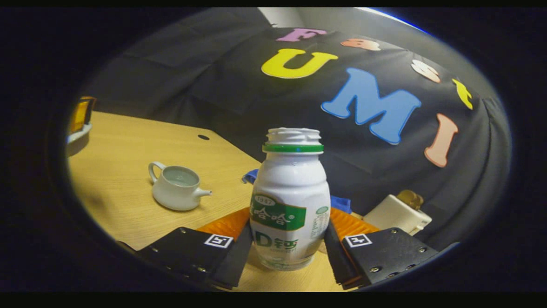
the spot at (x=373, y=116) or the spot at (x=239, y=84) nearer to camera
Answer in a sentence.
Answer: For the spot at (x=373, y=116) versus the spot at (x=239, y=84), closer to the camera is the spot at (x=373, y=116).
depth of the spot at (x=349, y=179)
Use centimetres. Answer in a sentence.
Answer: In this image, the depth of the spot at (x=349, y=179) is roughly 46.0 centimeters.
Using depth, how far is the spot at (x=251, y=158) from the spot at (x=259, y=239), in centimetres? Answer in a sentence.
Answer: Measured point to point, the spot at (x=251, y=158) and the spot at (x=259, y=239) are 49.6 centimeters apart.
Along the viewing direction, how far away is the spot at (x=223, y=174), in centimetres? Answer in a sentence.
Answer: Measured from the camera, the spot at (x=223, y=174) is 37.5 centimeters away.
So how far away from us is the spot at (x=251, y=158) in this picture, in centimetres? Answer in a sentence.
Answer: In this image, the depth of the spot at (x=251, y=158) is roughly 58.1 centimeters.
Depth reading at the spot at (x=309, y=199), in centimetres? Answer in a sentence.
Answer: By my estimate, the spot at (x=309, y=199) is 8.1 centimeters from the camera.
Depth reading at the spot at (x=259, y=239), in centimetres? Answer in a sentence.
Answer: From the viewpoint of this photo, the spot at (x=259, y=239) is 9.4 centimeters away.
